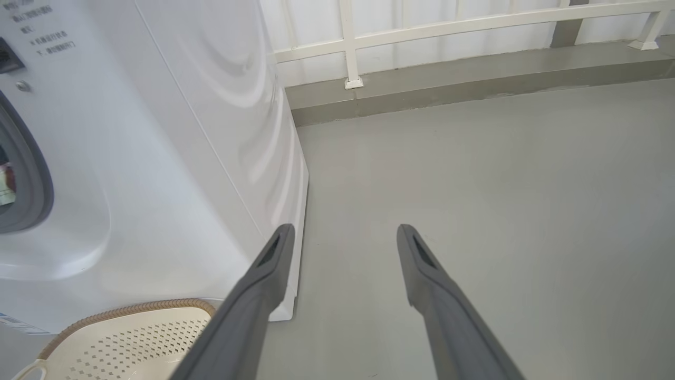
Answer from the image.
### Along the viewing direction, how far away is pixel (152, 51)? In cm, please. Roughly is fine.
Depth: 19 cm.

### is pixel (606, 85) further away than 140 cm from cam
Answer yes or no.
no

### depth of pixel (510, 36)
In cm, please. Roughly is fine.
I'd estimate 95 cm.

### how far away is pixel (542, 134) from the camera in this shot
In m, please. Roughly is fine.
Somewhere near 0.69 m.

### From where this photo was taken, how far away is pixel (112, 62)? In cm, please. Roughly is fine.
Around 16 cm.

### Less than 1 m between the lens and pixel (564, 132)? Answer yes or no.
yes

